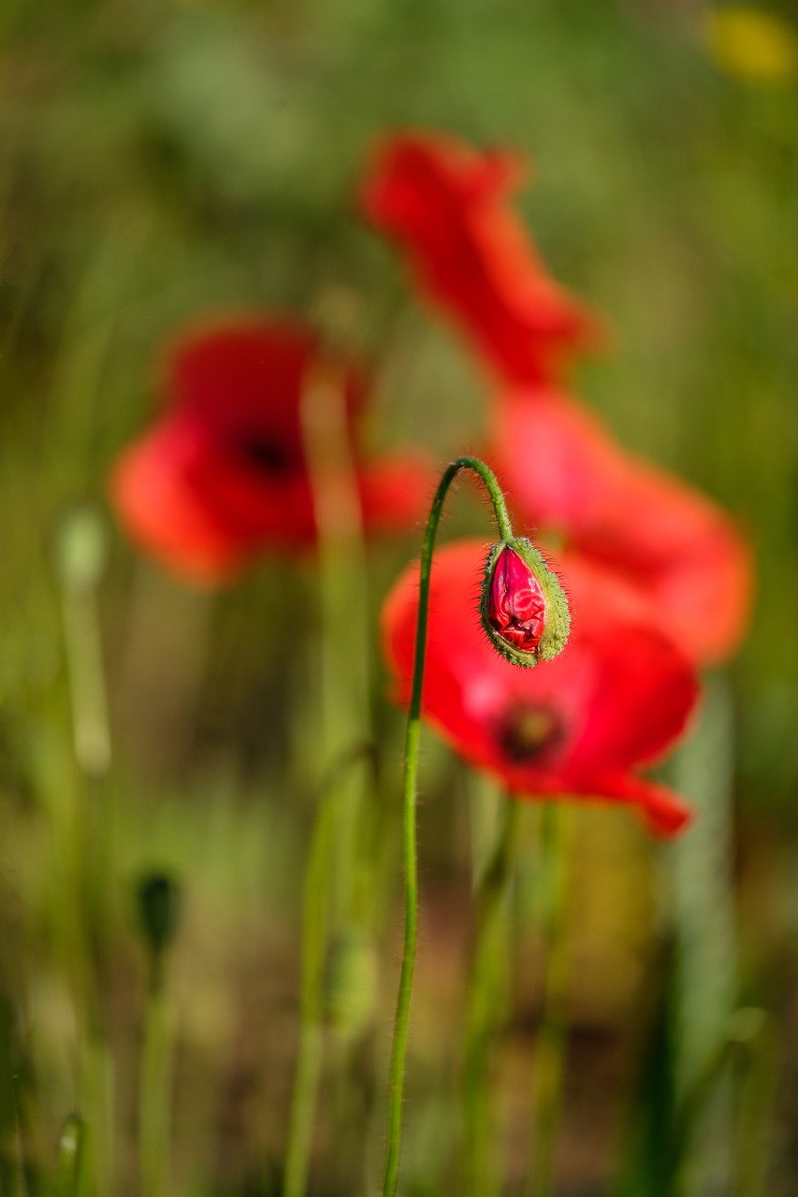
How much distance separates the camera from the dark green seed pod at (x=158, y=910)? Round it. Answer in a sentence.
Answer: The dark green seed pod at (x=158, y=910) is at a depth of 36 cm.
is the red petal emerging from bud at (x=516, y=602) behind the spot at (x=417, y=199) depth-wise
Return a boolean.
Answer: False
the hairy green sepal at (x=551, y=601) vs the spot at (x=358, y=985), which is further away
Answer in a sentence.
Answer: As for the hairy green sepal at (x=551, y=601) and the spot at (x=358, y=985), the farther away is the spot at (x=358, y=985).
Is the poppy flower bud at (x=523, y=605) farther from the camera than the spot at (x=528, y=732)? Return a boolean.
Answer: False
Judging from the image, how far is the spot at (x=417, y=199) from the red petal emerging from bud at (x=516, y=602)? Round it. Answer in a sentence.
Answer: The direct distance between the spot at (x=417, y=199) and the red petal emerging from bud at (x=516, y=602) works out to 22 cm.
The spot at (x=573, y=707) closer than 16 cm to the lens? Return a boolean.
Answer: False
